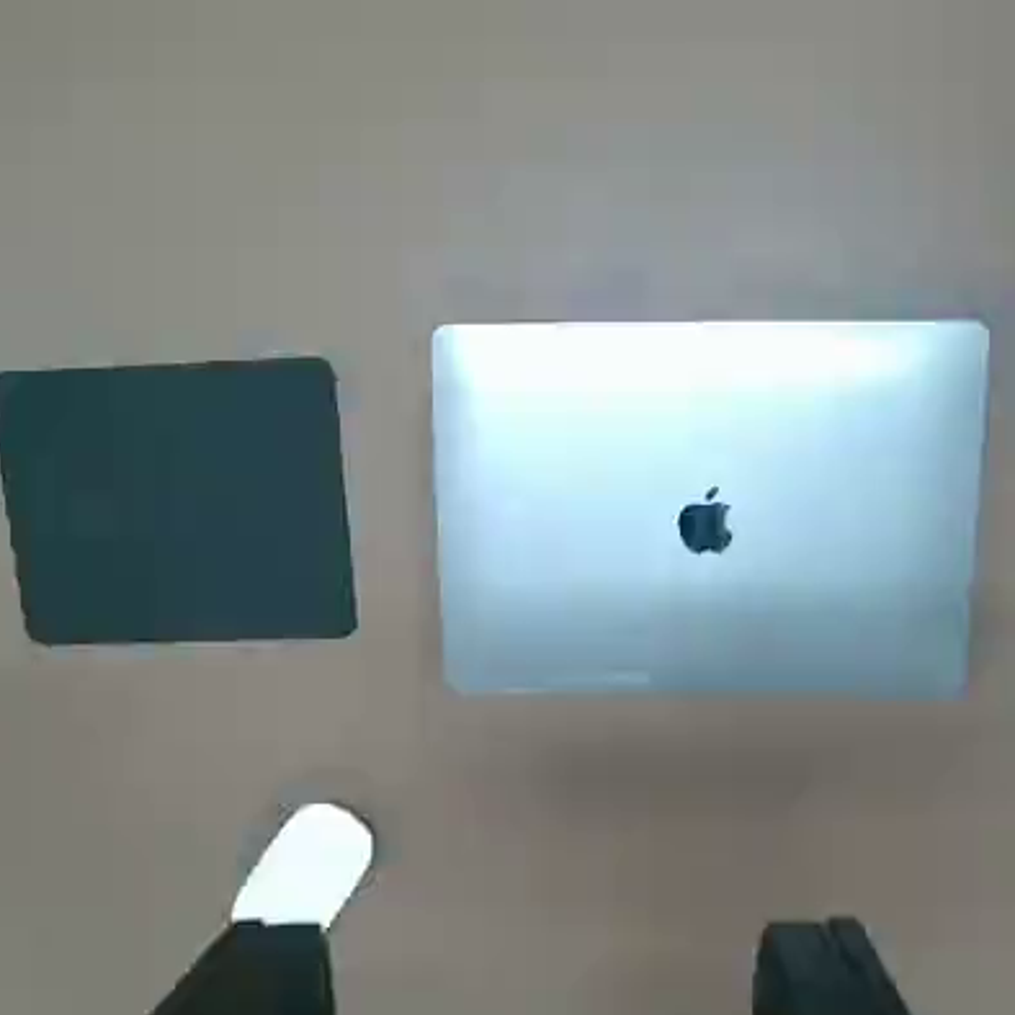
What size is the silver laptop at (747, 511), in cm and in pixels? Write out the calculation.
Physical size ≈ 30.5 cm
Edges: (439, 511), (977, 511)
Apparent size = 977 − 439 = 538 px
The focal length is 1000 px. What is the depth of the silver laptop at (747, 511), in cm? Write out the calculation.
Depth = focal length × physical size ÷ apparent size = 1000 × 30.5 ÷ 538 = 56.7 cm
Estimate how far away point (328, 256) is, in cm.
55.4
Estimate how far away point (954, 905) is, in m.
0.616
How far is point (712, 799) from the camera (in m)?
0.609
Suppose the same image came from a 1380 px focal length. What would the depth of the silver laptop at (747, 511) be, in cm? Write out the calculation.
Depth = focal length × physical size ÷ apparent size = 1380 × 30.5 ÷ 538 = 78.2 cm
